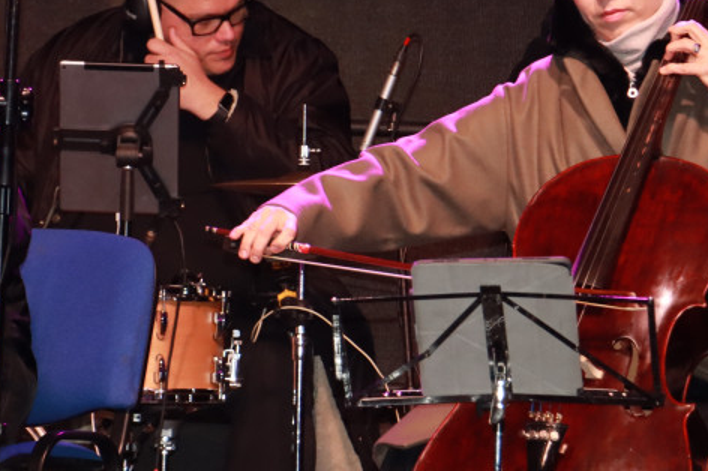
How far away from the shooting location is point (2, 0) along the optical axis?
31.9ft

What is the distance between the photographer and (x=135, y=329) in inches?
230

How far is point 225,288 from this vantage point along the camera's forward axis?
7.82 metres

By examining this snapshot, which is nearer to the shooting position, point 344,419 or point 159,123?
point 159,123

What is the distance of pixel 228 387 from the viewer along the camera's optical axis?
7681 millimetres

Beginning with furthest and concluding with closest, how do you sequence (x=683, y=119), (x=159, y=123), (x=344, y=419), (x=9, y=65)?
(x=344, y=419), (x=159, y=123), (x=683, y=119), (x=9, y=65)

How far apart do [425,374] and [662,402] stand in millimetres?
340

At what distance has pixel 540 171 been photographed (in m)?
5.88

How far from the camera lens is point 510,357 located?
4.41 metres

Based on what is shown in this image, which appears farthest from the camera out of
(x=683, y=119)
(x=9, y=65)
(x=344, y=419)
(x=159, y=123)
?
(x=344, y=419)

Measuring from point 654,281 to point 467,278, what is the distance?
0.57 meters

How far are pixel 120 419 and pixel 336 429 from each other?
2420mm

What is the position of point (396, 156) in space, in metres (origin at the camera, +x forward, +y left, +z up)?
(5.87, -0.07, 0.14)

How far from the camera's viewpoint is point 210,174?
28.1 feet

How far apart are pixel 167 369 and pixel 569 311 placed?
10.5 feet

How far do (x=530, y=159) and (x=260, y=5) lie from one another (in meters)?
3.07

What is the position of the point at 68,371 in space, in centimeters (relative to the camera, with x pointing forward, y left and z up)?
(595, 50, -24)

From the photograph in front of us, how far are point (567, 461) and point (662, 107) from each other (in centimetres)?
73

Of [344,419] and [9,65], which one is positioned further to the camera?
[344,419]

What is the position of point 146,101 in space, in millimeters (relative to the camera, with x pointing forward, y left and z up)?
(7149, 437, 282)

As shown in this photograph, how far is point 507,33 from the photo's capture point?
956 centimetres

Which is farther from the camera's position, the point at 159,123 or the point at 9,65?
the point at 159,123

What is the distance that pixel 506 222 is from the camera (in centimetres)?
612
